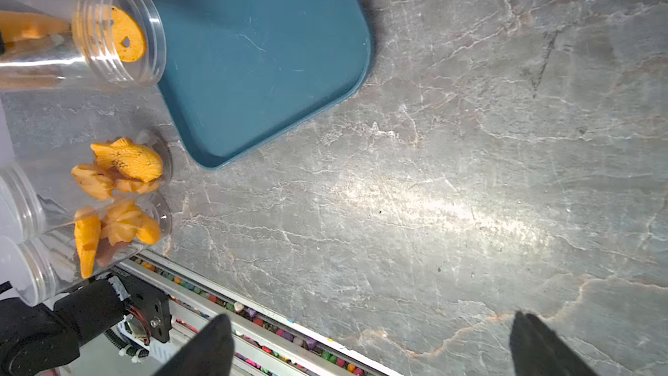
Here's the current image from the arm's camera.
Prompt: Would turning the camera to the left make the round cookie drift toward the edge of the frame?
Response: no

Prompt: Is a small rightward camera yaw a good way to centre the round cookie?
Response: no

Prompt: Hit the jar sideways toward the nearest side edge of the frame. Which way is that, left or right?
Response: left

